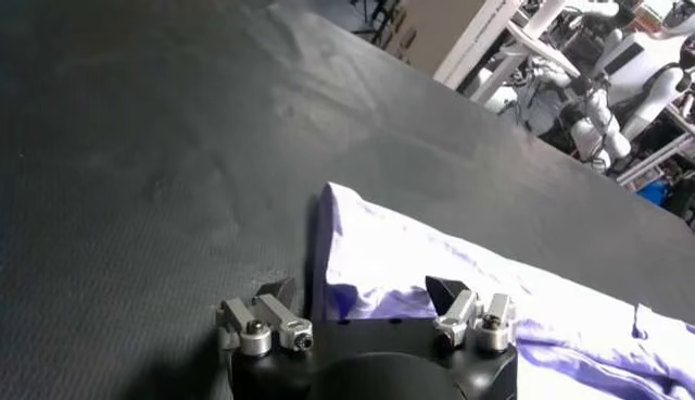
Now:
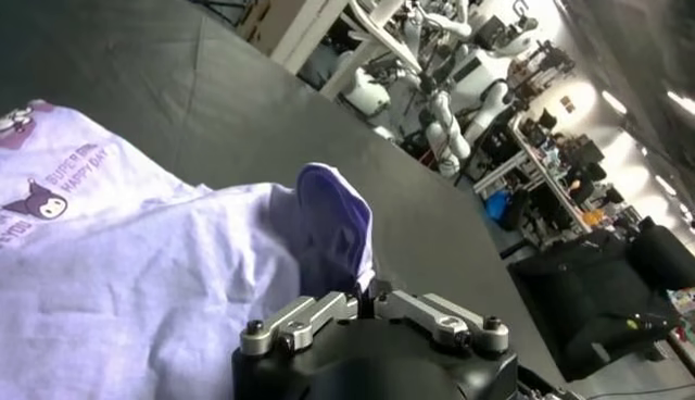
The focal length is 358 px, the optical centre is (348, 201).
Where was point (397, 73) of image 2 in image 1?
[534, 72]
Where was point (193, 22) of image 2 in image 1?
[455, 101]
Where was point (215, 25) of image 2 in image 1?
[464, 98]
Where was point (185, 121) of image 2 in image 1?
[496, 197]
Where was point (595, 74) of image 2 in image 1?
out of view
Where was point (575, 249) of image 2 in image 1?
out of view
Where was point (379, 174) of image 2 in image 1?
[608, 210]
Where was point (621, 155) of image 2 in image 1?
out of view
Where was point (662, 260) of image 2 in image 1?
out of view
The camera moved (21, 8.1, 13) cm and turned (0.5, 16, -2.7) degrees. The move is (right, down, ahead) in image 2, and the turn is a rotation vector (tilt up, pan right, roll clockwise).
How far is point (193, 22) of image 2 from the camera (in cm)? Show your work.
Match in image 1: (455, 101)
Lens distortion: small
Corrected for the turn = (455, 101) rotated by (-0.5, -16, 2.7) degrees = (356, 111)
Disparity in x = 356 - 193 = 163 px
Pixels from centre = 356 - 348 = 8 px
Depth = (focal length × move right - pixels from centre × move ahead) / disparity = (358 × 21 - 8 × 13) / 163 = (7518 - 104) / 163 = 7414 / 163 = 45.5 cm
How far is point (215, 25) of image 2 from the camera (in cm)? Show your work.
Match in image 1: (464, 98)
Lens distortion: small
Corrected for the turn = (464, 98) rotated by (-0.5, -16, 2.7) degrees = (364, 109)
Disparity in x = 364 - 215 = 149 px
Pixels from centre = 364 - 348 = 16 px
Depth = (focal length × move right - pixels from centre × move ahead) / disparity = (358 × 21 - 16 × 13) / 149 = (7518 - 208) / 149 = 7310 / 149 = 49.1 cm
